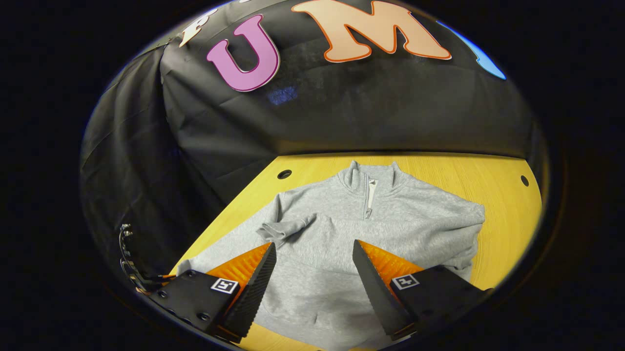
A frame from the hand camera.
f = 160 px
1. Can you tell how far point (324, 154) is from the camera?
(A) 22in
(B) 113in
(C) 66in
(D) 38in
A
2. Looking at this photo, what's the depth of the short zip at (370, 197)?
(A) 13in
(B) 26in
A
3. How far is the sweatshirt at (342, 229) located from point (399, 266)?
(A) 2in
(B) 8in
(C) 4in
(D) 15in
B
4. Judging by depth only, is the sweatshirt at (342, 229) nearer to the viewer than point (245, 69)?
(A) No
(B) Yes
B
